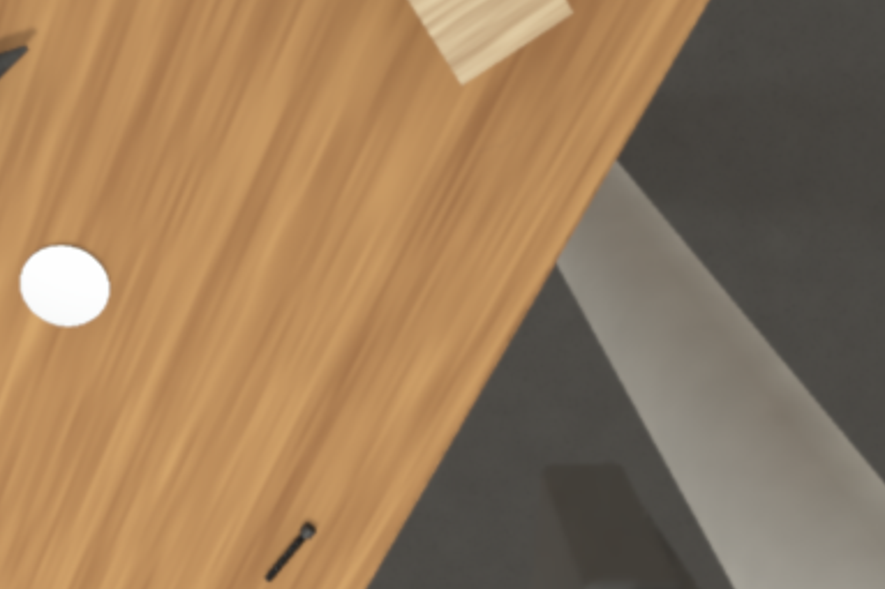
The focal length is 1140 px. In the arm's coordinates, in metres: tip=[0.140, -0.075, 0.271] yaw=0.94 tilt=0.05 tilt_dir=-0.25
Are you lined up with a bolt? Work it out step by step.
Bolt: at (292, 550)
Spot straight below the gripper: (248, 51)
Error right in the picture ≈ 0.008 m
Error up in the picture ≈ -0.149 m
Picture right, in the arm's axes = (cos(yaw), sin(yaw)) = (cos(0.94), sin(0.94)) = (0.590, 0.808)
Picture up, in the arm's axes = (-sin(yaw), cos(yaw)) = (-0.808, 0.590)
Move = error right × picture right + error up × picture up = 0.008 × (0.590, 0.808) + (-0.149) × (-0.808, 0.590) = (0.125, -0.081) m
Target = tip + move = (0.140, -0.075) + (0.125, -0.081) = (0.265, -0.156) m
Length of the move = √(0.125² + (-0.081)²) = 0.149 m
Lined up (within 0.02 m)? 0.149 ≥ 0.02, so no
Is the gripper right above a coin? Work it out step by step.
Coin: at (65, 285)
Spot straight below the gripper: (248, 51)
Error right in the picture ≈ -0.051 m
Error up in the picture ≈ -0.061 m
Picture right, in the arm's axes = (cos(yaw), sin(yaw)) = (cos(0.94), sin(0.94)) = (0.590, 0.808)
Picture up, in the arm's axes = (-sin(yaw), cos(yaw)) = (-0.808, 0.590)
Move = error right × picture right + error up × picture up = -0.051 × (0.590, 0.808) + (-0.061) × (-0.808, 0.590) = (0.019, -0.077) m
Target = tip + move = (0.140, -0.075) + (0.019, -0.077) = (0.159, -0.152) m
Length of the move = √(0.019² + (-0.077)²) = 0.079 m
Lined up (within 0.02 m)? 0.079 ≥ 0.02, so no
